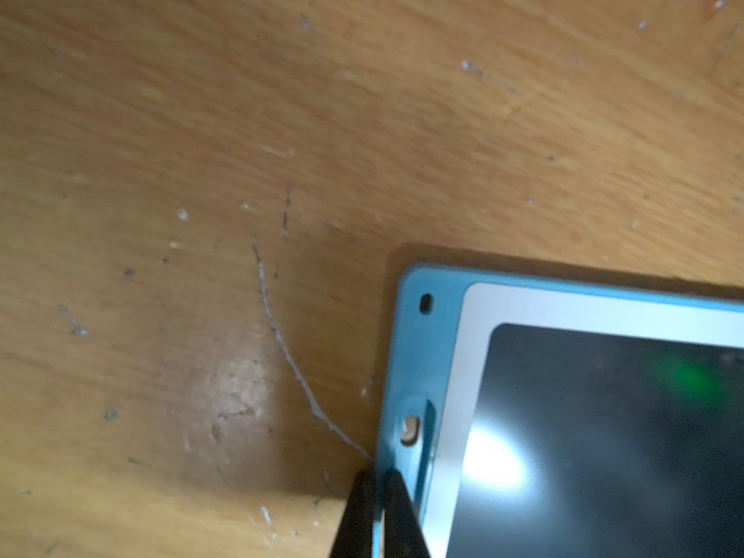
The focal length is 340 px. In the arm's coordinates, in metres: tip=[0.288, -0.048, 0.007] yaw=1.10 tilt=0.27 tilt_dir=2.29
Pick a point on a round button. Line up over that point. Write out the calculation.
Round button: at (409, 432)
Spot straight below the gripper: (369, 479)
Offset right in the image ≈ 0.011 m
Offset up in the image ≈ 0.016 m
Image right, in the arm's axes = (cos(yaw), sin(yaw)) = (cos(1.10), sin(1.10)) = (0.454, 0.891)
Image up, in the arm's axes = (-sin(yaw), cos(yaw)) = (-0.891, 0.454)
Move = offset right × image right + offset up × image up = 0.011 × (0.454, 0.891) + 0.016 × (-0.891, 0.454) = (-0.009, 0.017) m
Goal = tip + move = (0.288, -0.048) + (-0.009, 0.017) = (0.279, -0.031) m
Length of the move = √((-0.009)² + 0.017²) = 0.019 m
Lined up before the move (within 0.02 m)? 0.019 < 0.02, so yes
